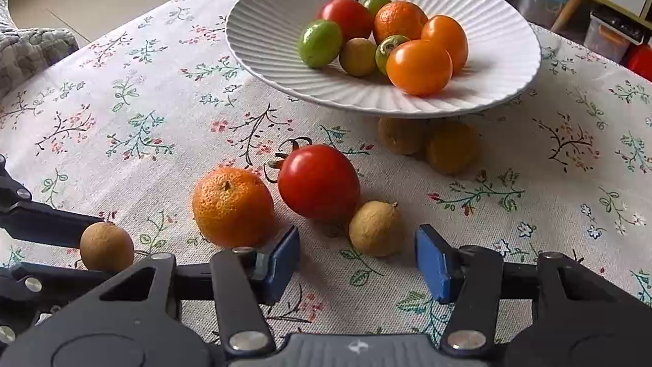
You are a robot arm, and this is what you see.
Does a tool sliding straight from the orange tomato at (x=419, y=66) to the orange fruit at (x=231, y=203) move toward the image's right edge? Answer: No
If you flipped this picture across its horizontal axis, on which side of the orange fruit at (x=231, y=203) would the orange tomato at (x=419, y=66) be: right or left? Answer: Right
